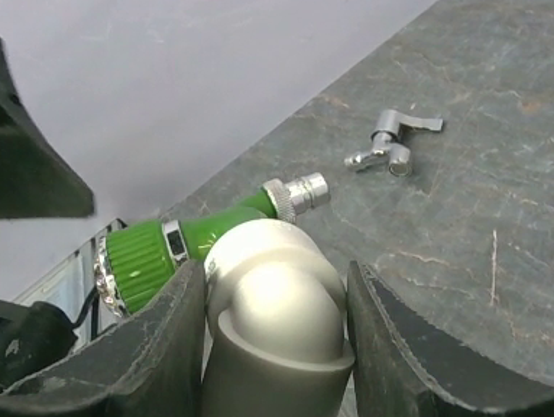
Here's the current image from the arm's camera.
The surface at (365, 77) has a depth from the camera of 26.8 inches.
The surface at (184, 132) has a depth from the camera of 30.4 inches.
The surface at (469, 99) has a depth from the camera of 21.6 inches.
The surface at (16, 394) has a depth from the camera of 2.8 inches.
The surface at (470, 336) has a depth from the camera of 15.3 inches.
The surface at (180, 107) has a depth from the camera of 29.6 inches.
